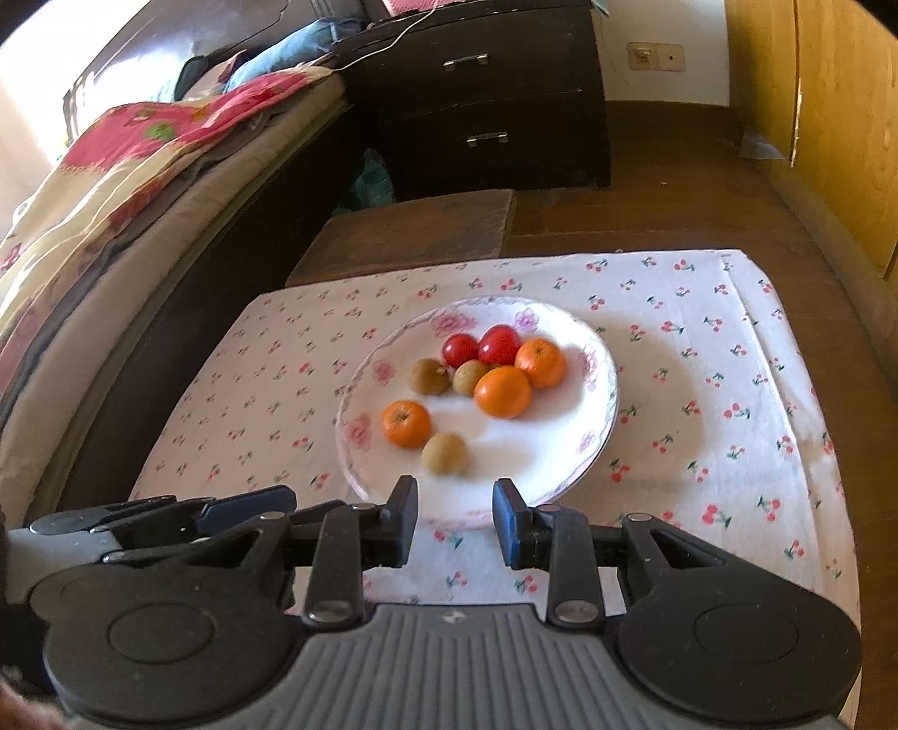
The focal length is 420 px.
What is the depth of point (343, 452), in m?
0.26
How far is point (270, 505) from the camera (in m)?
0.19
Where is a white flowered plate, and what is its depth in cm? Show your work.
Pixel: (544, 450)
Edges: (340, 465), (611, 357)
Apparent size = √((611 - 340)² + (465 - 357)²) = 292 px
True size ≈ 18.5 cm
Distance from the camera = focal length · true size / apparent size = 420 · 18.5 / 292 = 26.6 cm
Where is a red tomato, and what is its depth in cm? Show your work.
Pixel: (500, 343)
Edges: (479, 343), (520, 346)
Apparent size = √((520 - 479)² + (346 - 343)²) = 41 px
True size ≈ 2.8 cm
Distance from the camera = focal length · true size / apparent size = 420 · 2.8 / 41 = 28.7 cm
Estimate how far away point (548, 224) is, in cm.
84.6
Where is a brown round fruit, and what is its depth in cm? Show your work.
Pixel: (444, 457)
Edges: (422, 454), (468, 454)
Apparent size = 468 - 422 = 46 px
True size ≈ 2.9 cm
Distance from the camera = focal length · true size / apparent size = 420 · 2.9 / 46 = 26.5 cm
